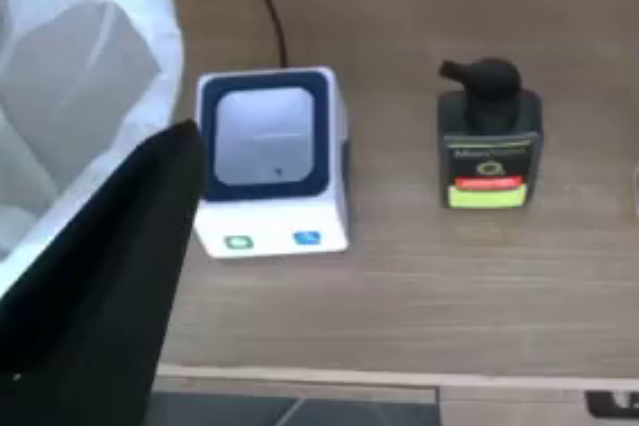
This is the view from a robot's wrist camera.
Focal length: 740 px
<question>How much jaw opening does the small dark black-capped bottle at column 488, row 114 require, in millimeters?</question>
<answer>62 mm.</answer>
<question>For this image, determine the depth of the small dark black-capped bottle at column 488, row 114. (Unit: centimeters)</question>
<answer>42.0 cm.</answer>
